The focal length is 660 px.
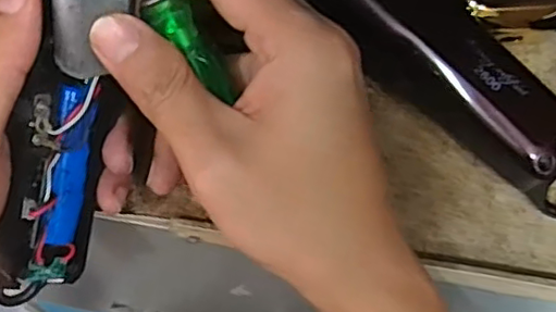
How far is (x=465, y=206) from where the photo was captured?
314mm

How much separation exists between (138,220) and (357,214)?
11.7 cm

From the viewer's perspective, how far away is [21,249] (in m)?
0.259

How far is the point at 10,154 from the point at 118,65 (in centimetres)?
5.6

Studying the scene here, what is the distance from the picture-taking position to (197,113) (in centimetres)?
22.9

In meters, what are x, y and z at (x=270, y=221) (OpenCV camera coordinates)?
(-0.003, 0.023, 0.228)

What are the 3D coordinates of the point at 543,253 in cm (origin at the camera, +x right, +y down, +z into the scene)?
(11.8, 4.5, 30.6)

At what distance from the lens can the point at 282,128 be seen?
0.223m

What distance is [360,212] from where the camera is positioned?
229 millimetres

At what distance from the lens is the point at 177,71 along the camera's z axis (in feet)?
0.764

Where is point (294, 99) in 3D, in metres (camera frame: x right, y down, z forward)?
(0.005, -0.018, 0.221)

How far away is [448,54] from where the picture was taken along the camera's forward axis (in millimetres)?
296

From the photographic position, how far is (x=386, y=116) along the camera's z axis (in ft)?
1.080

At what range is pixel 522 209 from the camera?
31.5 centimetres
